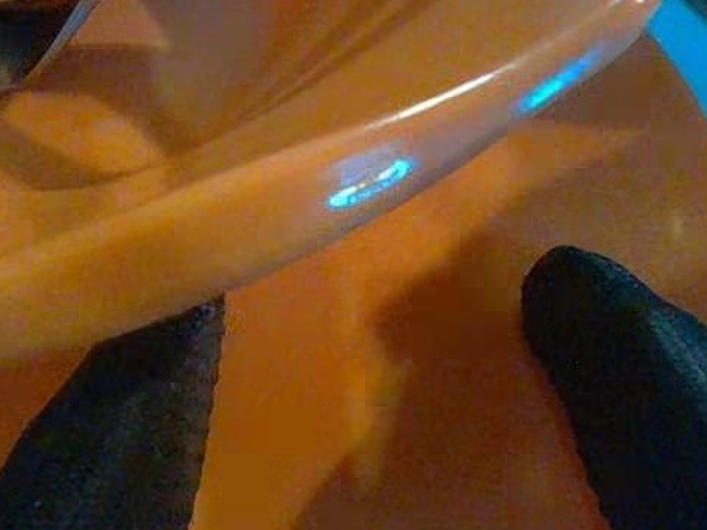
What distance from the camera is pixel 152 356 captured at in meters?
0.071

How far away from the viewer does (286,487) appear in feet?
0.290

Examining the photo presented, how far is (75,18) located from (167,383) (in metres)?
0.084

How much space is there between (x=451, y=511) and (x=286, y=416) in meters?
0.028

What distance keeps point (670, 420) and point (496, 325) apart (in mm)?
36

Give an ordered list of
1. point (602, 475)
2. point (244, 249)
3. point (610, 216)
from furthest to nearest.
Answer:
1. point (610, 216)
2. point (602, 475)
3. point (244, 249)

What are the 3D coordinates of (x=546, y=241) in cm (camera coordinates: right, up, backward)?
(3.5, 0.4, -11.1)

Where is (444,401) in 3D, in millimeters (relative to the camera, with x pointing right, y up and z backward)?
(14, -21, -97)

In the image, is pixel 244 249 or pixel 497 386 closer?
pixel 244 249

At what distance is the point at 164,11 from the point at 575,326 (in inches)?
3.94

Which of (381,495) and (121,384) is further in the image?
(381,495)

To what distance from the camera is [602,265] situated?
0.088 metres

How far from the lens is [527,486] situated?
9.1cm

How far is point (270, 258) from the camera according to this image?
6.0 cm

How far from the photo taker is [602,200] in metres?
0.115

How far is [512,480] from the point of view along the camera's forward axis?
0.300ft

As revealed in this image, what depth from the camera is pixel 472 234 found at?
0.365 feet

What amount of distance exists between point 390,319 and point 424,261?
13mm

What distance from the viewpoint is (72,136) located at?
11.1 centimetres

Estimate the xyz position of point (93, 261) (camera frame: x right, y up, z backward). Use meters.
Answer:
(-0.026, 0.000, -0.058)

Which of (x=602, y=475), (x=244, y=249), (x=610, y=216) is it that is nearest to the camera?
(x=244, y=249)

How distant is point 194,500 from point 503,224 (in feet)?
0.231

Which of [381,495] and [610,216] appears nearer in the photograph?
[381,495]
